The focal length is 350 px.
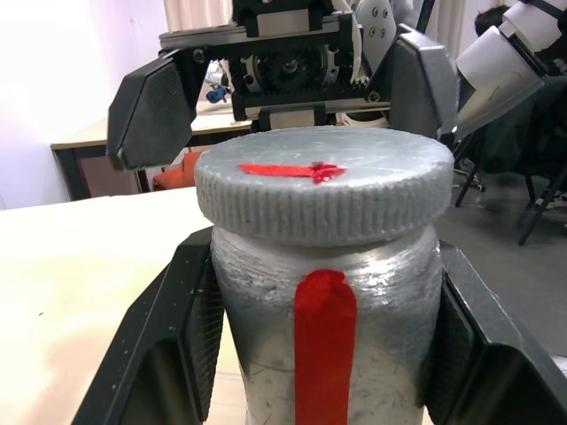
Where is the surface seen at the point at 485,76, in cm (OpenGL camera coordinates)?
(15.4, 10.3, -26.8)

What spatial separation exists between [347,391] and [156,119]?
3.50 inches

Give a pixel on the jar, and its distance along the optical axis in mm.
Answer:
(324, 336), 60 mm

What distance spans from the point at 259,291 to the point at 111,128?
0.061m

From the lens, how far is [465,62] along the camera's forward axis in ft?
0.917

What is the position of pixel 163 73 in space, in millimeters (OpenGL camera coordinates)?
(-38, 44, -111)

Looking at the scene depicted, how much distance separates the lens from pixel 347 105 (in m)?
0.148

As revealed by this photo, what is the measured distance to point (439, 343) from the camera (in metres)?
0.069

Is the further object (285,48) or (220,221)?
(285,48)

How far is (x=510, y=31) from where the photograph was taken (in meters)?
0.256

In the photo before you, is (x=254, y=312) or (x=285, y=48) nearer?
(x=254, y=312)

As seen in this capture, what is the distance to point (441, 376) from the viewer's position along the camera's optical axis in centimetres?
6.8

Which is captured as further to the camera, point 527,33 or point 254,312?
point 527,33

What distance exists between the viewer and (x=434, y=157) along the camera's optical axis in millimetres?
63

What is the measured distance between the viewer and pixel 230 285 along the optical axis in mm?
67

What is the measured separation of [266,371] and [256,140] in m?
0.049

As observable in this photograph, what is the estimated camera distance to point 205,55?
5.31 inches

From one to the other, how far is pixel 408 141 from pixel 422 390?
0.166ft
